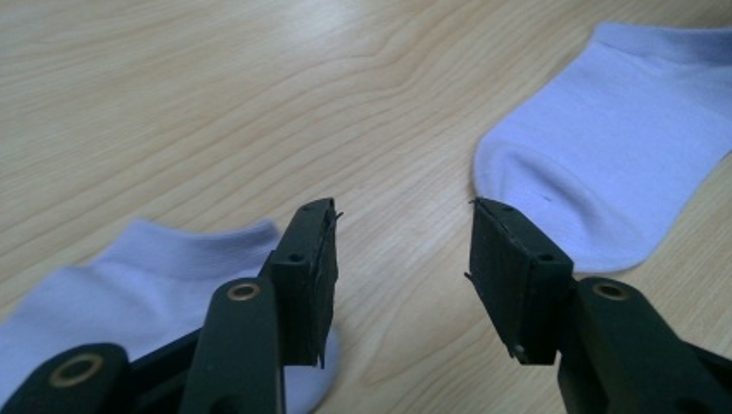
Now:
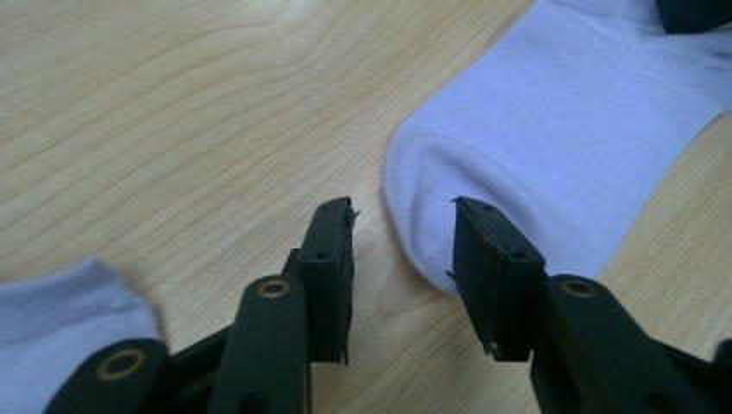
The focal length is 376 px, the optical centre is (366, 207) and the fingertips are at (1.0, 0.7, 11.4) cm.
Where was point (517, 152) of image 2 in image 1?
[577, 161]
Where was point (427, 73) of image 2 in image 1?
[501, 97]
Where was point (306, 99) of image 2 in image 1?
[406, 114]
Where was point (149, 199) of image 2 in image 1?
[291, 184]
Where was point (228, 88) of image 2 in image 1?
[345, 103]
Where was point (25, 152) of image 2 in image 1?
[197, 145]
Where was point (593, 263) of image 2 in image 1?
[643, 248]
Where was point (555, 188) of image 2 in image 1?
[609, 190]
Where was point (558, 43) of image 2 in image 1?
[609, 77]
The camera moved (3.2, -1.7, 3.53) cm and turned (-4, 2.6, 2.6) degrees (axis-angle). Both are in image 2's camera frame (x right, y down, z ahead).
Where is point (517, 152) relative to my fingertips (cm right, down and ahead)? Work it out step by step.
In image 1: (577, 161)
Lens distortion: small
With the camera's turn undone = (577, 161) rotated by (4, -2.6, -2.6) degrees = (555, 126)
Parallax in x = 555 - 517 = 38 px
Pixels from centre = 555 - 366 = 189 px
Depth = (focal length * move right - pixels from centre * move ahead) / parallax = (376 * 3.2 - 189 * 3.53) / 38 = (1203.2 - 667.17) / 38 = 536.03 / 38 = 14.1 cm
Right of the camera = (x - centre x) * depth / focal length = (517 - 366) * 14.1 / 376 = 5.7 cm
Down from the camera = (y - centre y) * depth / focal length = (152 - 207) * 14.1 / 376 = -2.1 cm
Offset = (right, down, depth) - fingertips = (5.7, -2.1, 14.1) - (1.0, 0.7, 11.4) = (4.7, -2.8, 2.7) cm
If I closed now, would that point be between the fingertips? no
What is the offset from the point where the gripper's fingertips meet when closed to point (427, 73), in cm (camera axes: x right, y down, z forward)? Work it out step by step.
In image 1: (501, 97)
Lens distortion: small
With the camera's turn undone = (501, 97) rotated by (4, -2.6, -2.6) degrees = (479, 64)
Parallax in x = 479 - 427 = 52 px
Pixels from centre = 479 - 366 = 113 px
Depth = (focal length * move right - pixels from centre * move ahead) / parallax = (376 * 3.2 - 113 * 3.53) / 52 = (1203.2 - 398.89) / 52 = 804.31 / 52 = 15.5 cm
Right of the camera = (x - centre x) * depth / focal length = (427 - 366) * 15.5 / 376 = 2.5 cm
Down from the camera = (y - centre y) * depth / focal length = (73 - 207) * 15.5 / 376 = -5.5 cm
Offset = (right, down, depth) - fingertips = (2.5, -5.5, 15.5) - (1.0, 0.7, 11.4) = (1.5, -6.2, 4.1) cm
If I closed now, would that point be between the fingertips? no
